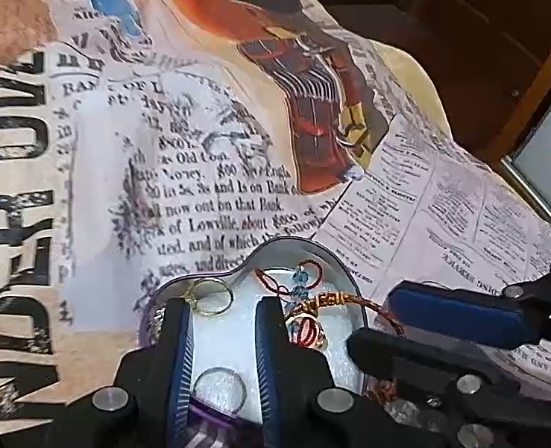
**Question:** How much deeper does the spot at (484,274) sit in the image than the spot at (15,103)?
**Answer:** 0.049m.

**Question:** Find the difference in distance from the camera, the spot at (521,147) versus the spot at (32,103).
**Answer:** 0.970m.

**Question:** What distance is there between the spot at (441,293) and the spot at (335,389)?
**Answer:** 0.088m.

**Question:** Give the depth of the spot at (441,293) relative to the camera.
**Answer:** 0.159m.

**Question:** How far are the spot at (521,147) and the spot at (15,103) from each other?
**Answer:** 1.321m.

